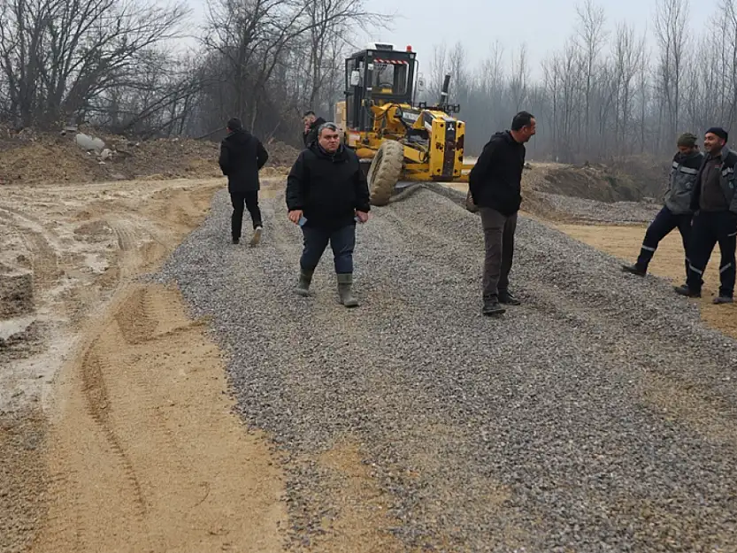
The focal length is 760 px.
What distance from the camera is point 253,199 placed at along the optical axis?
10.9 metres

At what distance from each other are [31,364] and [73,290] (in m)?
2.60

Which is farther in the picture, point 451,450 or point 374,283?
point 374,283

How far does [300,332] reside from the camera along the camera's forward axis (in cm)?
669

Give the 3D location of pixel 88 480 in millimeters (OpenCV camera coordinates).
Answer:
(-1551, 1128, 4320)

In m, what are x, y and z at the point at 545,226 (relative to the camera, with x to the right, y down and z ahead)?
(2.82, -0.80, 12.06)

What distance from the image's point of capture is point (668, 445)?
4457mm

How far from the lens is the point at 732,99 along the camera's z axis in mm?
50505

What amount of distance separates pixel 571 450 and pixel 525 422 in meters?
0.45

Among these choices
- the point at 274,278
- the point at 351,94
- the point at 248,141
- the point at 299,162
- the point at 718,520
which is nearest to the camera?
the point at 718,520

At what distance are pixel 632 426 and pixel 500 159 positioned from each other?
10.1ft

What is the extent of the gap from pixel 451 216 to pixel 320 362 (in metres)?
6.59

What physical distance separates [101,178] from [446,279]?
54.8 feet

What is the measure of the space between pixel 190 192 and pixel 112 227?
19.1 ft

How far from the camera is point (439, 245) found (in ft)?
34.6

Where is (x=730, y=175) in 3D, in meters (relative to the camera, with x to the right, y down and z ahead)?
(3.56, -0.99, 7.36)

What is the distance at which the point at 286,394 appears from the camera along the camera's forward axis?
210 inches

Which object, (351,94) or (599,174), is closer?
(351,94)

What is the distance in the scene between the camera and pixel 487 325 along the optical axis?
6807 mm

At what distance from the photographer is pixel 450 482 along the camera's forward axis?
4061 mm

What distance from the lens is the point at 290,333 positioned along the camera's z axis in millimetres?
6674

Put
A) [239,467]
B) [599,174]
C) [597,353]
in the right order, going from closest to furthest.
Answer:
[239,467] → [597,353] → [599,174]

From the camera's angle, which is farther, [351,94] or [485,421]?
[351,94]
